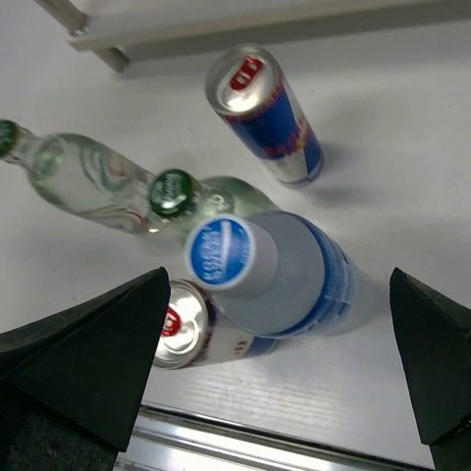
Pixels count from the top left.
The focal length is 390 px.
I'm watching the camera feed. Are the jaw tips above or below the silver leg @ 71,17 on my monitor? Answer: The jaw tips appear below the silver leg @ 71,17 in the image.
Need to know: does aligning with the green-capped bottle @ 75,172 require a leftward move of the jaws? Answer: Yep.
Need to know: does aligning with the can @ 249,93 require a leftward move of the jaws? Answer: Yep.
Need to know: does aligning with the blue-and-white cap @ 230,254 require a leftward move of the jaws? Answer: Yep.
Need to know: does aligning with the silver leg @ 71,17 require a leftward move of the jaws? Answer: Yep.
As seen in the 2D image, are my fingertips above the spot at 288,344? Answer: Yep.
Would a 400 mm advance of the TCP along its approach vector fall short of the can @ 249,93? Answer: Nope.
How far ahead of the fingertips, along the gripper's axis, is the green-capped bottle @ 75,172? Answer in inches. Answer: Something like 5.4 in.
